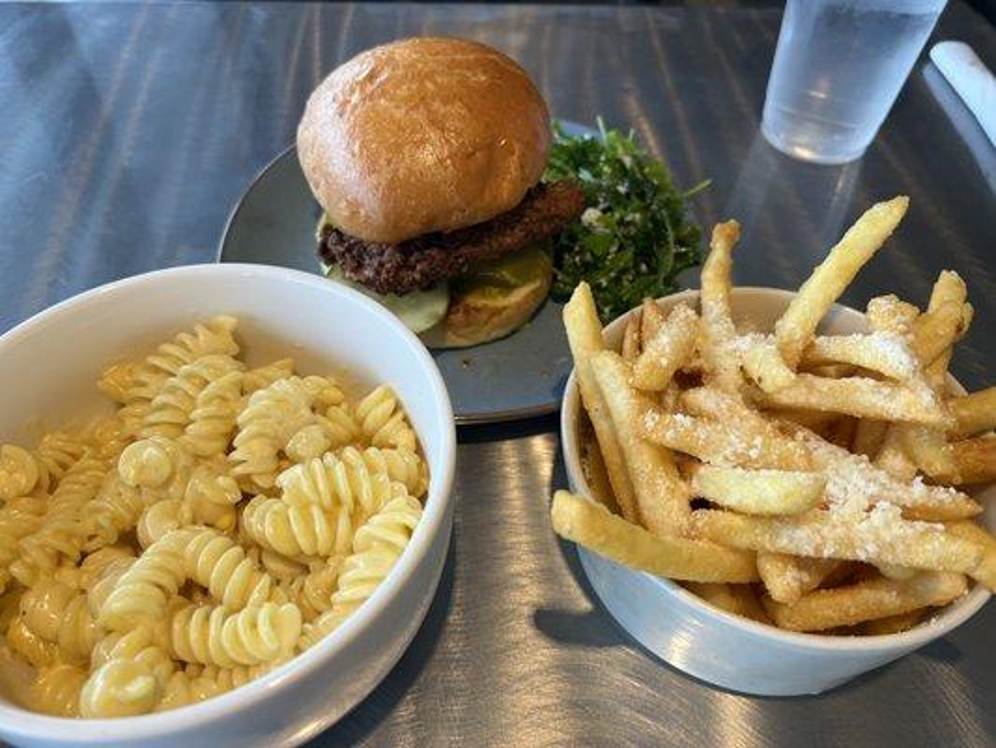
The top bun at pixel (423, 139) has a width of 10cm.
Of the white ceramic bowl at pixel (711, 625) and the green leafy garnish, the one sitting further away is the green leafy garnish.
In reality, the green leafy garnish is 8cm wide.
The breadth of the white ceramic bowl at pixel (711, 625) is about 12cm.
